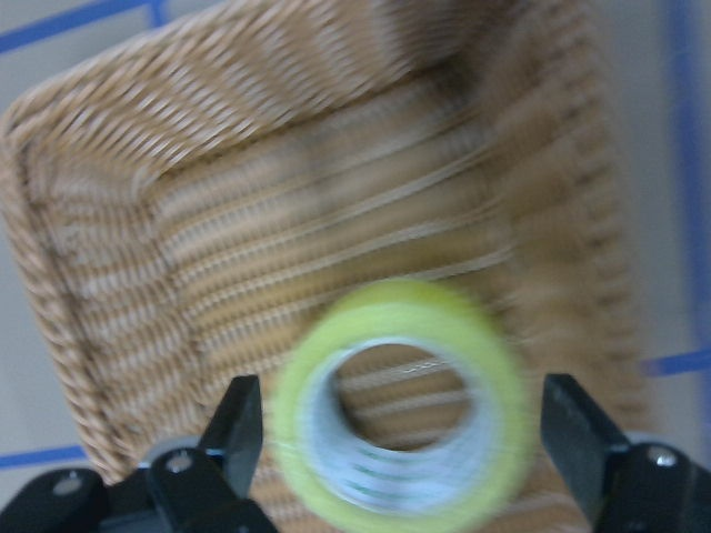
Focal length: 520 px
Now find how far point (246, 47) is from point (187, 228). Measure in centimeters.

11.3 centimeters

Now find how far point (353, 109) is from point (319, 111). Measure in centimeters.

1.7 centimeters

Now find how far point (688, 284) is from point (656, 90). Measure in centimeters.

9.7 centimeters

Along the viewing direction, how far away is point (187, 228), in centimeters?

28.3 centimeters

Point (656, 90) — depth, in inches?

9.7 inches

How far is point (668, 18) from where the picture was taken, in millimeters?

238 millimeters

